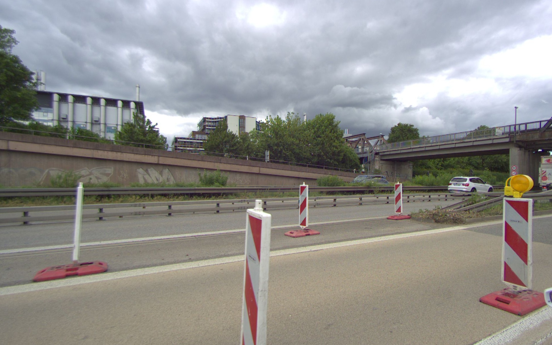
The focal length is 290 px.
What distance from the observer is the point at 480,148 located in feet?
139

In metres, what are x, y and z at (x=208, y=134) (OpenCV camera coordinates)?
(-9.56, -5.10, 41.08)

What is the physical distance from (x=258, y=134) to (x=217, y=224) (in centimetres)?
4941

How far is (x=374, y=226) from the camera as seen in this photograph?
8460 millimetres

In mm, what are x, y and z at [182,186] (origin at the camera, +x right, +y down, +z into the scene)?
(-4951, 731, 15272)

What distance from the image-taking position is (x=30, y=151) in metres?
21.7

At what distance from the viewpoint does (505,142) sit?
122 feet

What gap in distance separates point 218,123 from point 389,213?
3483cm

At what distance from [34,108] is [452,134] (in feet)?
175

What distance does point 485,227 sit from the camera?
8338mm

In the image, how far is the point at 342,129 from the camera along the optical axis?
5528 centimetres

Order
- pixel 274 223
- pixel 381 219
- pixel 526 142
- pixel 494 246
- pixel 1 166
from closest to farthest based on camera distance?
pixel 494 246, pixel 274 223, pixel 381 219, pixel 1 166, pixel 526 142

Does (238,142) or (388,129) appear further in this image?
(388,129)

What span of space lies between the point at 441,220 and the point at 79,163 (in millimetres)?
25308

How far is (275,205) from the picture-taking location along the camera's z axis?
13288 millimetres

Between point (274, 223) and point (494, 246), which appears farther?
point (274, 223)

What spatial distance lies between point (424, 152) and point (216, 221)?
4770 cm

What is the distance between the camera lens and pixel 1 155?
68.6ft

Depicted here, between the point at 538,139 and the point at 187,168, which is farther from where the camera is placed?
the point at 538,139

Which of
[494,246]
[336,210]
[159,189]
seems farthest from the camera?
[159,189]

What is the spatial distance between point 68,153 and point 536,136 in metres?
49.4

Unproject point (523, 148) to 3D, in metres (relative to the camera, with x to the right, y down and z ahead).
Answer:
(31.98, -2.98, 37.11)

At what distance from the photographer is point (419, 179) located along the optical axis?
1024 inches
